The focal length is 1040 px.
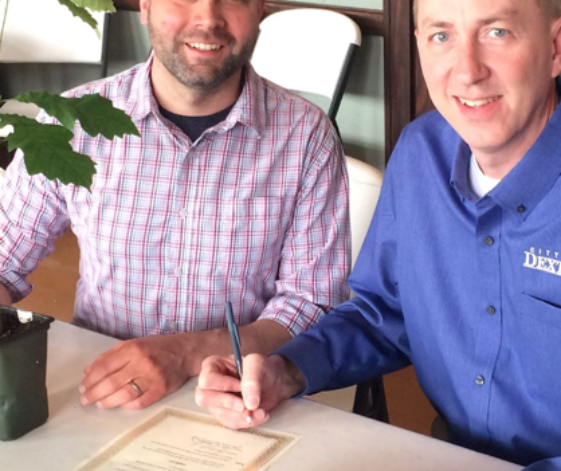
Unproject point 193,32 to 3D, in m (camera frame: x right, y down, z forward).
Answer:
(-0.16, -0.37, 1.92)

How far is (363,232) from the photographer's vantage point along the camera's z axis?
6.53ft

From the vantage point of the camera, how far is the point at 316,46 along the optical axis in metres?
3.99

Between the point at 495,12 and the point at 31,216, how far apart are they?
1026mm

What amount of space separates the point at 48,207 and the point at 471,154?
0.86 metres

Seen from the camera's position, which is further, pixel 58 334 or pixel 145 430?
pixel 58 334

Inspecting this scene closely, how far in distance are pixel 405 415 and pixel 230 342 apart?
138 cm

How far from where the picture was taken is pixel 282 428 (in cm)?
142

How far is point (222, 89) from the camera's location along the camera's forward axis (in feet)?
6.44

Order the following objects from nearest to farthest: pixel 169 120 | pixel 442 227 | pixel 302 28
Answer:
pixel 442 227 → pixel 169 120 → pixel 302 28

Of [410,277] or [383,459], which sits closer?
[383,459]

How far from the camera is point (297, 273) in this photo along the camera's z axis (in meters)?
1.94

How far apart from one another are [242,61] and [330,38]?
206 cm

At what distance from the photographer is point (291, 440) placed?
1.38m

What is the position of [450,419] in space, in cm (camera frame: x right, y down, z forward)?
(27, 29, 163)

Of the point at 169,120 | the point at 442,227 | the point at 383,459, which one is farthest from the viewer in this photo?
the point at 169,120

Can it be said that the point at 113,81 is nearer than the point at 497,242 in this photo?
No

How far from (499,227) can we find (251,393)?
1.37ft

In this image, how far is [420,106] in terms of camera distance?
13.2 feet

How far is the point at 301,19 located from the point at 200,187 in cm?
226

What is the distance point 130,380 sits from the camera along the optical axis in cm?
151

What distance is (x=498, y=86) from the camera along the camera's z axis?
1440 mm

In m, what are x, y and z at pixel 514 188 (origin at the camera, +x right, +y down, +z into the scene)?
(0.32, -0.06, 1.41)
